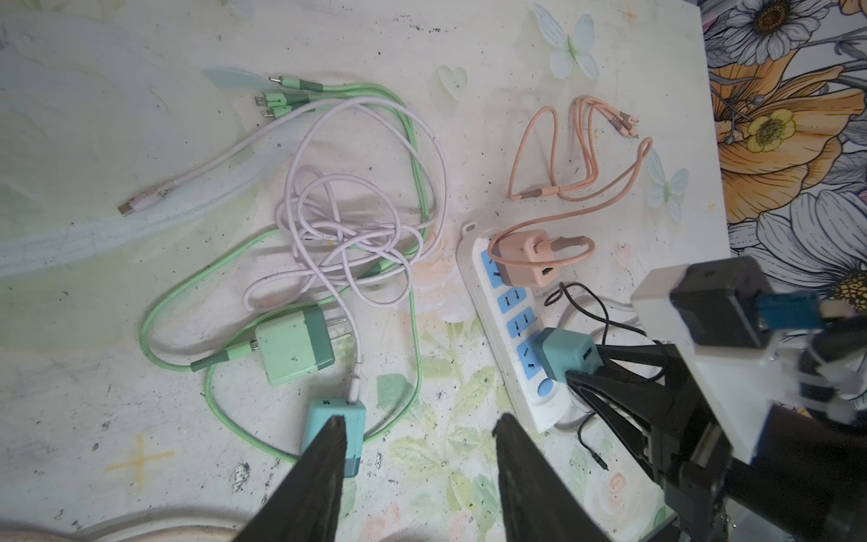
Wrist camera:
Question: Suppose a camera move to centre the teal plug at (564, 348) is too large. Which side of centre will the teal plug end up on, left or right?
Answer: left

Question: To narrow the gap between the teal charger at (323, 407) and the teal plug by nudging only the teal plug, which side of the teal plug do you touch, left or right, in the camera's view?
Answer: right

